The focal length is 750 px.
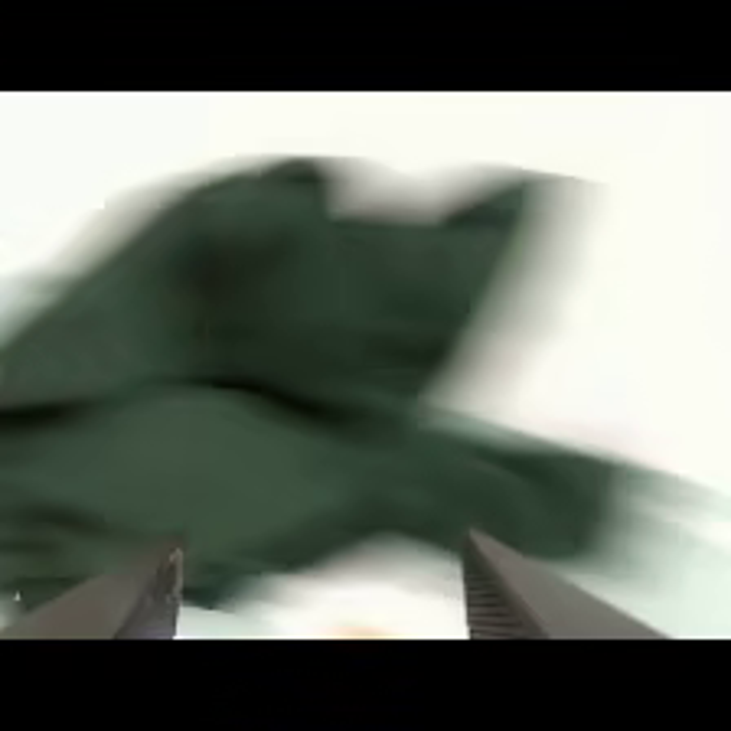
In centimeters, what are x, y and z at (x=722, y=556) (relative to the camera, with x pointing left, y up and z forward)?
(-16.5, -6.1, 30.5)

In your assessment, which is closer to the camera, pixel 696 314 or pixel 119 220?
pixel 696 314

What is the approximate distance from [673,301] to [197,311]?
214 mm

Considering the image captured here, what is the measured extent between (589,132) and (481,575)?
0.720 ft

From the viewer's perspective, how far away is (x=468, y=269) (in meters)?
0.339

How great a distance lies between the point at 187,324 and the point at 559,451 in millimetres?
186

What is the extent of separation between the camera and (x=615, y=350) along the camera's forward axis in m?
0.318

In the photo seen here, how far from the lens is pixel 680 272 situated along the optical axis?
0.997ft

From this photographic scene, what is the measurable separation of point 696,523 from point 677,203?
5.14 inches

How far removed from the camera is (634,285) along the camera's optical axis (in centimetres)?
31.2

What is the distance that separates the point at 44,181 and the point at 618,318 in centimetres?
34.8

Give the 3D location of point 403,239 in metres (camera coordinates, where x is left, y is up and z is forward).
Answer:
(-0.039, 0.076, 0.343)

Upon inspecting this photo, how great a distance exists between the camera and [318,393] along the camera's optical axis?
359mm

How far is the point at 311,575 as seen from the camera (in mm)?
389

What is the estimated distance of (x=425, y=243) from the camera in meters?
0.341

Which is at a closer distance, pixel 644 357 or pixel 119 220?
pixel 644 357

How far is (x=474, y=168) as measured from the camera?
33.7cm

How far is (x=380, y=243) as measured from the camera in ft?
1.133

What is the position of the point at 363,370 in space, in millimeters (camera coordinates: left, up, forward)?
(-22, 17, 353)

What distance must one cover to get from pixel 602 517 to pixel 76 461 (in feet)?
0.843
